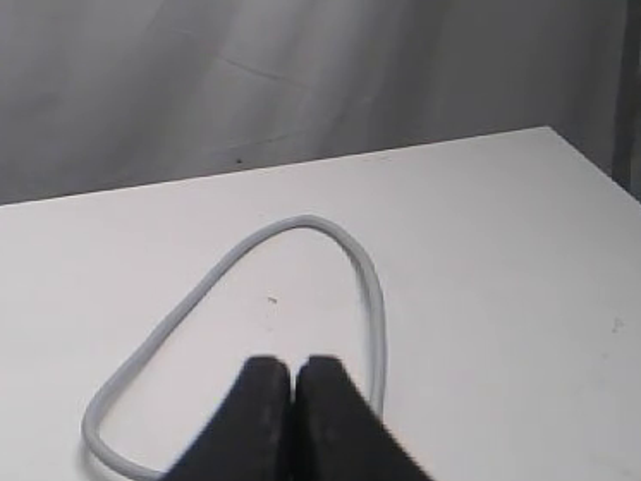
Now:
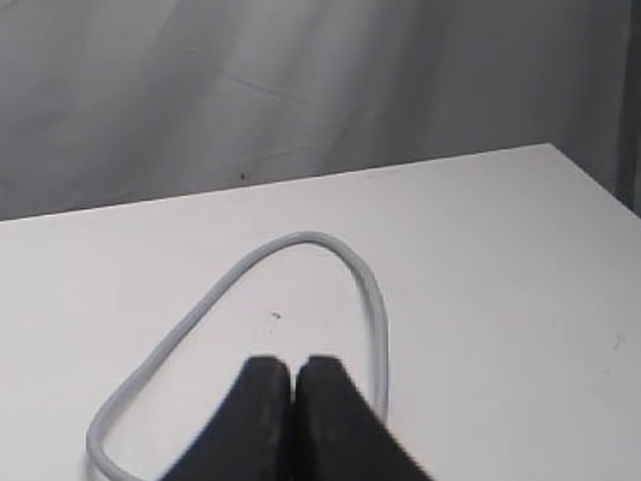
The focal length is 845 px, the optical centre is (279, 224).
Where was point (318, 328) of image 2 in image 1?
[315, 313]
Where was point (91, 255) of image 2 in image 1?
[87, 240]
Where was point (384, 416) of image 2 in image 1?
[380, 404]
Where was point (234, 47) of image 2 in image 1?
[230, 30]
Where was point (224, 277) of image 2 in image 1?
[220, 262]
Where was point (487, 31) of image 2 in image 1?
[485, 14]
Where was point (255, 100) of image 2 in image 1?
[251, 84]
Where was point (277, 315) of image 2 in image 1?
[274, 300]
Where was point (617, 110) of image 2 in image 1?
[616, 93]
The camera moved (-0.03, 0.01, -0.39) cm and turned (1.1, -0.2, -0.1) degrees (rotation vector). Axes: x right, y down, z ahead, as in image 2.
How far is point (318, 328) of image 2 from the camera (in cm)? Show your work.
Same point in image 1: (315, 313)
Lens distortion: small
Without the rotation = (315, 313) rotated by (-1.1, 0.2, 0.1) degrees = (318, 330)
Disparity in y = 330 - 328 = 2 px, too small to triangulate
Depth ≈ 50.2 cm
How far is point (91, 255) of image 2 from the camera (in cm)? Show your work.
Same point in image 1: (87, 240)
Lens distortion: small
Without the rotation = (87, 240) rotated by (-1.1, 0.2, 0.1) degrees = (90, 256)
Disparity in x = 90 - 91 = -1 px, too small to triangulate
Depth ≈ 60.3 cm
